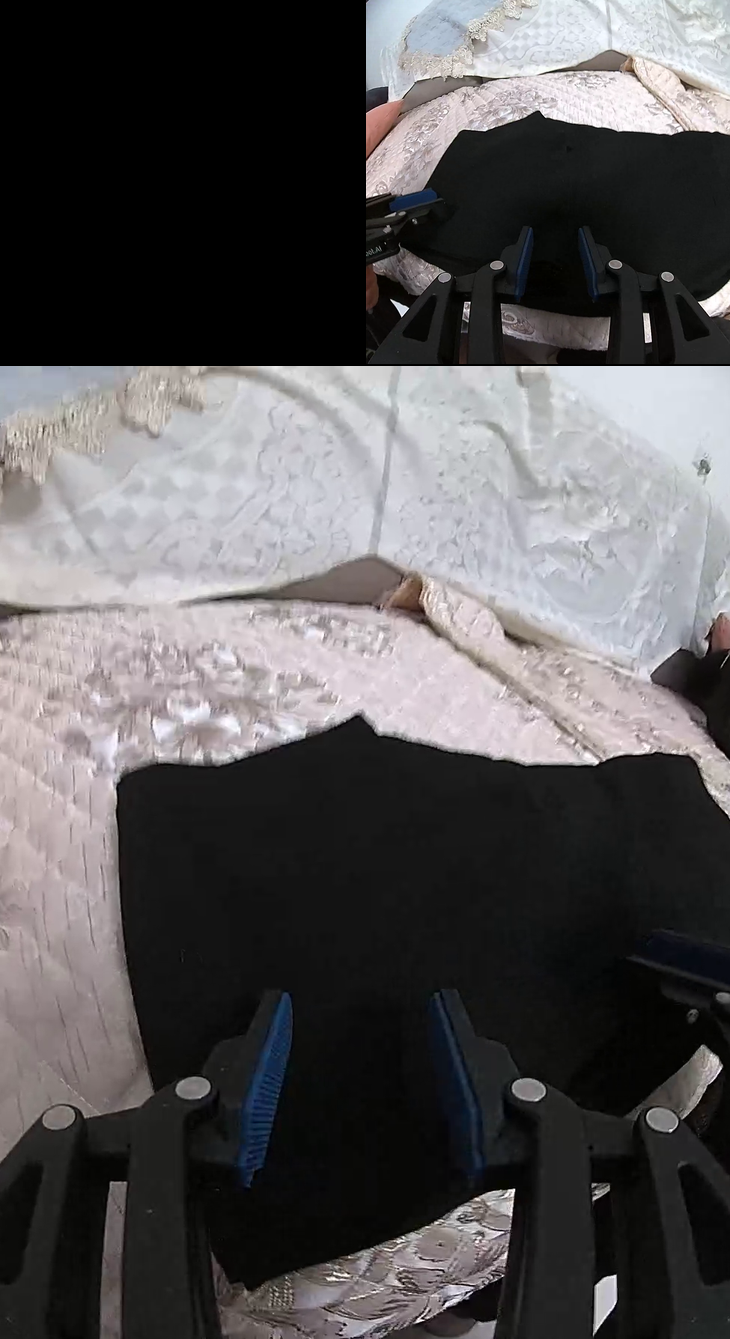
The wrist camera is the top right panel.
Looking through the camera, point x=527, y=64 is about 46.0 cm away.
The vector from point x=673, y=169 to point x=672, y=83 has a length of 38.4 cm.
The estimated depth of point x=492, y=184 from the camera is 18.0 cm.
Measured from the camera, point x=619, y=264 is 7.4 cm away.
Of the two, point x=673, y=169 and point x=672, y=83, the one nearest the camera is point x=673, y=169.
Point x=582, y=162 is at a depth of 18.1 cm.
